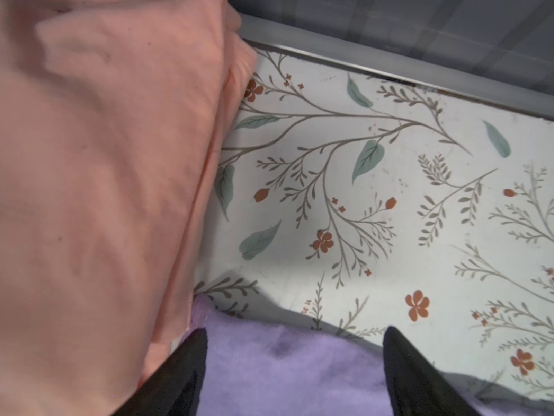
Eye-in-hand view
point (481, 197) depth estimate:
152 mm
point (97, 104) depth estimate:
121 mm
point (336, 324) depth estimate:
140 mm
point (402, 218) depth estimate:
150 mm
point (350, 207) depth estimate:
152 mm
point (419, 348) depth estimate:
138 mm
